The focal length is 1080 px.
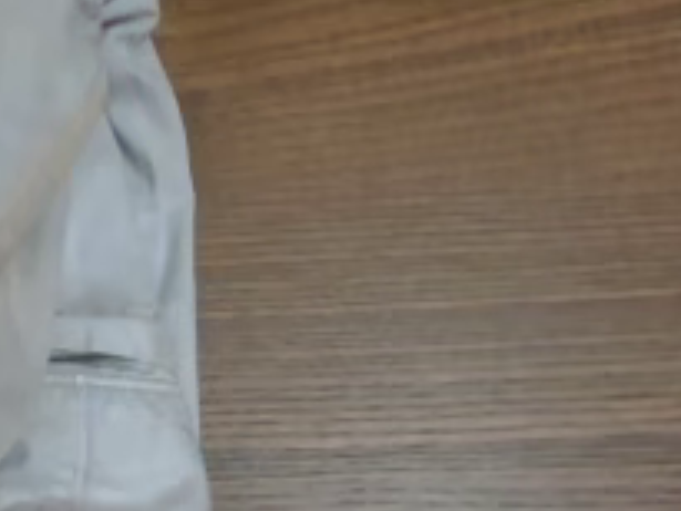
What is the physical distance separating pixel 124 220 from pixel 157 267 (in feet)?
0.06

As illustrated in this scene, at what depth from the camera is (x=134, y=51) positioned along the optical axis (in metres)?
0.33

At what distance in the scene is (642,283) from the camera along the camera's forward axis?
1.221 feet

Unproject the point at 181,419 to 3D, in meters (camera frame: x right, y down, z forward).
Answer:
(-0.045, 0.046, 0.299)

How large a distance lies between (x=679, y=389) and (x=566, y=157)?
8.1 centimetres

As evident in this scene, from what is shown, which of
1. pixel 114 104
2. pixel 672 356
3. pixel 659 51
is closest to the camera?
pixel 114 104

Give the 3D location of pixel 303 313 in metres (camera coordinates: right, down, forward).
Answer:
(-0.013, 0.018, 0.345)

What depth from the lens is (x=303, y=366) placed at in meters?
0.34

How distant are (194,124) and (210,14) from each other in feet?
0.14

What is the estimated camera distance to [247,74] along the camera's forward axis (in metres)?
0.37

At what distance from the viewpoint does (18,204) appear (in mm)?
254

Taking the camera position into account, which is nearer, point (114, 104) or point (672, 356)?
point (114, 104)

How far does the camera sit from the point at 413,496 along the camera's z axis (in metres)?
0.33

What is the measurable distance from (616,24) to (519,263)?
0.10 m

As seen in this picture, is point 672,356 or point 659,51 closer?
point 672,356

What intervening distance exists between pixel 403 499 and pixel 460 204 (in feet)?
0.32

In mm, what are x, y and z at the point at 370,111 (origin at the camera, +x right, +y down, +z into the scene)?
(8, -49, 374)

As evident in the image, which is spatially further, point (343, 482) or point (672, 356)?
point (672, 356)

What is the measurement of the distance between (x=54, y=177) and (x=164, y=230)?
0.07m

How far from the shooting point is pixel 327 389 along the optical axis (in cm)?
33.8

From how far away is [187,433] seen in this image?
297mm

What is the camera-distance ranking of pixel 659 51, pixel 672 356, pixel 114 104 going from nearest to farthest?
pixel 114 104
pixel 672 356
pixel 659 51

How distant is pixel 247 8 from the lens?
1.239ft
